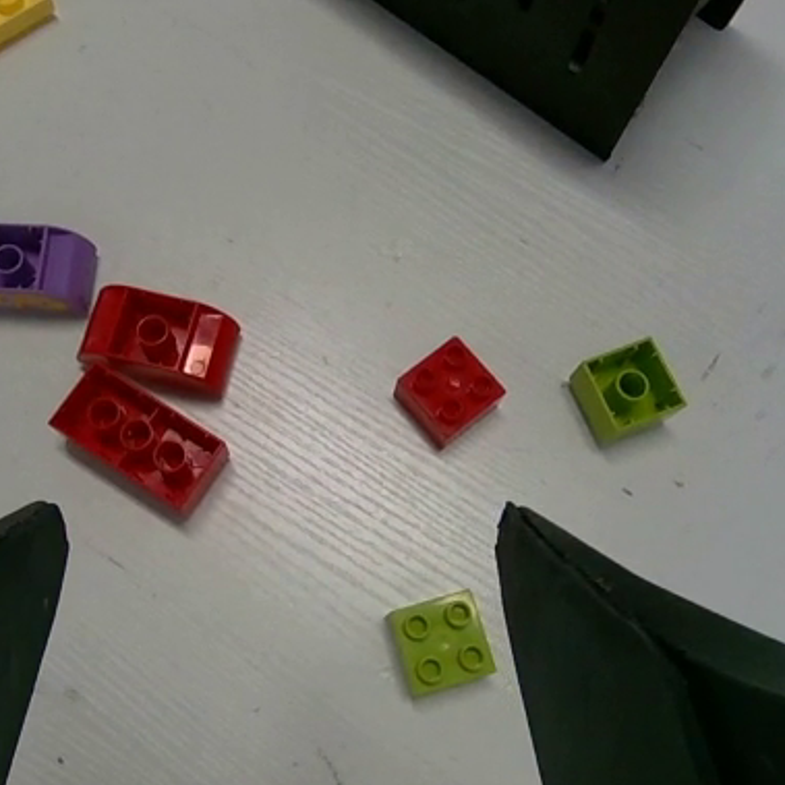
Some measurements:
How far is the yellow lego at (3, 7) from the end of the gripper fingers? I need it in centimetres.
35 cm.
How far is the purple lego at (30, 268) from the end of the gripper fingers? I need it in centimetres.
24 cm.
